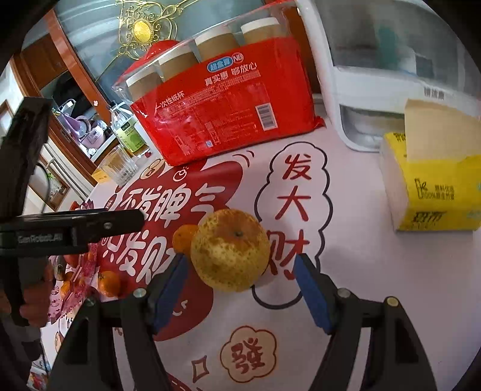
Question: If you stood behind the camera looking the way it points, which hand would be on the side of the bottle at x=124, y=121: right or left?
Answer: left

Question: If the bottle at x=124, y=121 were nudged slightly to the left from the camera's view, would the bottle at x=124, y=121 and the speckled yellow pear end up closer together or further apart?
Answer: further apart

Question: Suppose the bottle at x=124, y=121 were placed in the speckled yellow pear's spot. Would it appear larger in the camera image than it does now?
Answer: yes

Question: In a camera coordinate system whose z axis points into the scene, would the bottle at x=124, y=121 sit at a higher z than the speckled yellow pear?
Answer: yes

